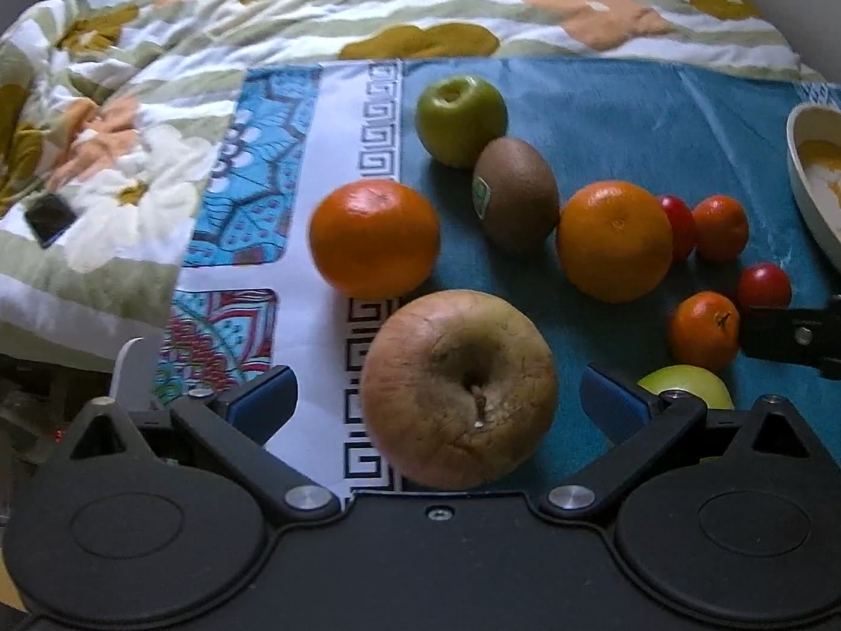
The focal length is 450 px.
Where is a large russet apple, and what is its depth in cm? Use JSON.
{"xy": [458, 388], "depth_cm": 14.1}
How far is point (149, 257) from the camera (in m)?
0.464
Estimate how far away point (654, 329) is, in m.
0.208
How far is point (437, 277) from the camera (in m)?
0.228
